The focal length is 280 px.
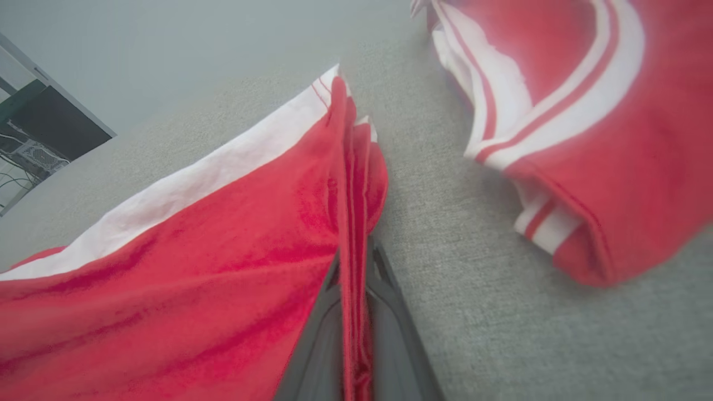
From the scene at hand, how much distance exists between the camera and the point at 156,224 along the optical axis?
162 mm

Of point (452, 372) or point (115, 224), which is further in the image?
point (115, 224)

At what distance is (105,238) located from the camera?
16.7 cm

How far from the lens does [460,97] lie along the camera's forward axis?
0.436 ft

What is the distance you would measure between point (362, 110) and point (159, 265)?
142mm

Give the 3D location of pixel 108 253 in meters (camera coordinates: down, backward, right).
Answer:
(0.018, -0.162, -0.149)

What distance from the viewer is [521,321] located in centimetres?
8.1

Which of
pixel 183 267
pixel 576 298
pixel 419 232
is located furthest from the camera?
pixel 183 267

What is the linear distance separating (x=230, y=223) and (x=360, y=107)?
0.098 metres

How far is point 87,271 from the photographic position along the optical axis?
0.158 meters

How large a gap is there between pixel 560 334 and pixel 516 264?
23mm

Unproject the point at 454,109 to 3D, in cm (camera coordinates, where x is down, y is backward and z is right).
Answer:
(-5.4, -13.0, 4.7)

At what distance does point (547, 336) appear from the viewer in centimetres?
7.7

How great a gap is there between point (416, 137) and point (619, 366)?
0.353 feet

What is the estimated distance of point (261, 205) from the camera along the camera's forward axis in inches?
5.62

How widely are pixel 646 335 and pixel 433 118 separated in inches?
4.35

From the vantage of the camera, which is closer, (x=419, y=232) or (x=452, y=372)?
(x=452, y=372)

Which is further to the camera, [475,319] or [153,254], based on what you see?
[153,254]

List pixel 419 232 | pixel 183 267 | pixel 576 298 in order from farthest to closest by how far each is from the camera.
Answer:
pixel 183 267
pixel 419 232
pixel 576 298

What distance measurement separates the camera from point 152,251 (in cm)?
15.6

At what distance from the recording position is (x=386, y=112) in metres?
0.147

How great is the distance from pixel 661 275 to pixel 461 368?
64 millimetres

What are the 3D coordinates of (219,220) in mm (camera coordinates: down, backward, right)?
(-1, -149, -74)
